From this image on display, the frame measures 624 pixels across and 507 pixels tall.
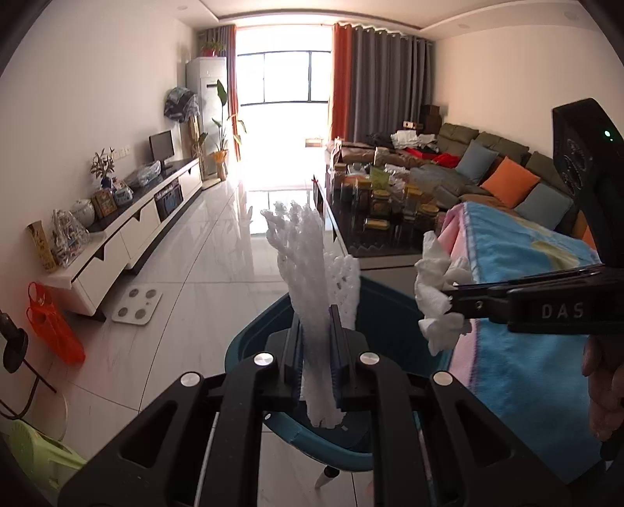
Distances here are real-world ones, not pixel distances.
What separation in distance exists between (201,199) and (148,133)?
0.99m

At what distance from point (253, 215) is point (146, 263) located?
3.382 feet

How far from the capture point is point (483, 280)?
23.1 centimetres

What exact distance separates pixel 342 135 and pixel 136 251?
10.505ft

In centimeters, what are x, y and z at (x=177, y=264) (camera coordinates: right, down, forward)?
(-92.9, 7.8, 144.1)

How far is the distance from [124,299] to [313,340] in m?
1.55

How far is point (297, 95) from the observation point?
3337 mm

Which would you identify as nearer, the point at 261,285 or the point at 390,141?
the point at 261,285

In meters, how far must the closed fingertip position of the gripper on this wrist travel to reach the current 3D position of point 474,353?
0.15

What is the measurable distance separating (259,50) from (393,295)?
427.7cm

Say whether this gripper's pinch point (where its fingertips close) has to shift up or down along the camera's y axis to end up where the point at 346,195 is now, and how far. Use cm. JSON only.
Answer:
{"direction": "up", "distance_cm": 33.1}

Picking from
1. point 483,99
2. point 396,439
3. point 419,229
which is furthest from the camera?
point 483,99

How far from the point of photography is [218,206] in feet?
7.42

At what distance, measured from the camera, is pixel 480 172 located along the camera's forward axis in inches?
69.32

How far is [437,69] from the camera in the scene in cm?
262.1

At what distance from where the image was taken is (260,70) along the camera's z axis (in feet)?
9.90

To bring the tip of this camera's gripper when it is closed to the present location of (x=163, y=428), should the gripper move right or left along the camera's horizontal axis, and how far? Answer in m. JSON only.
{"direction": "left", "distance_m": 0.043}

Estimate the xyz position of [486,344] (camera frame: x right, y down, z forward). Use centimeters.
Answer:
(15.1, 8.0, 15.9)

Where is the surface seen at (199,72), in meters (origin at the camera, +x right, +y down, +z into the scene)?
(-1.474, -2.326, 2.177)

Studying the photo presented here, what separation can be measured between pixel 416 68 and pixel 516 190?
2.80 meters

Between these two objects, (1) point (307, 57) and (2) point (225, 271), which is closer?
(2) point (225, 271)

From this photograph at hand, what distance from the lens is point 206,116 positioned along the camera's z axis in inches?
99.71

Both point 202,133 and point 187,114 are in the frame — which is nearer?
point 187,114

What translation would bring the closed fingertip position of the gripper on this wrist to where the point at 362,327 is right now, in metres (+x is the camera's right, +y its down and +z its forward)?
(0.071, 0.074, 0.204)

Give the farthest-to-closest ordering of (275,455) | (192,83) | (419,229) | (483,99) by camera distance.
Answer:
1. (192,83)
2. (483,99)
3. (419,229)
4. (275,455)

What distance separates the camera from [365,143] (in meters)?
2.98

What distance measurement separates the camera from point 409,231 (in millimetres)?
1030
